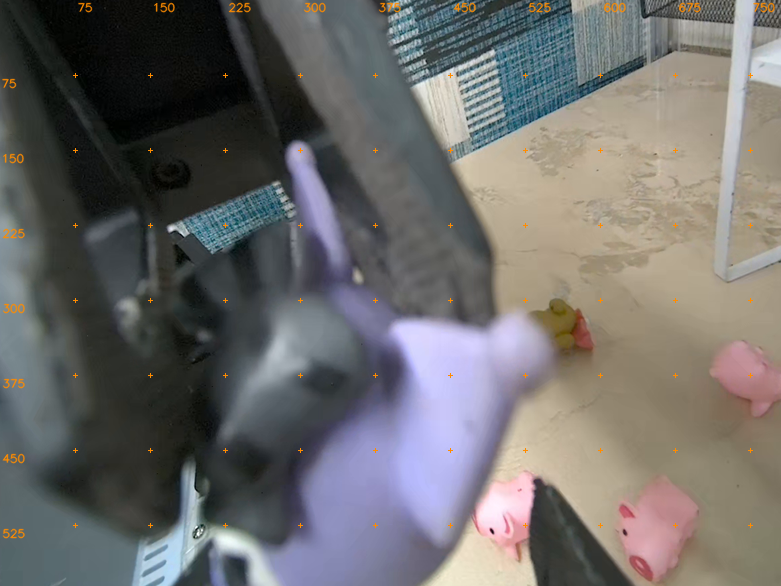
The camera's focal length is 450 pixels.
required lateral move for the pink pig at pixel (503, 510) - right
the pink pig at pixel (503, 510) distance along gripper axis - 103 mm
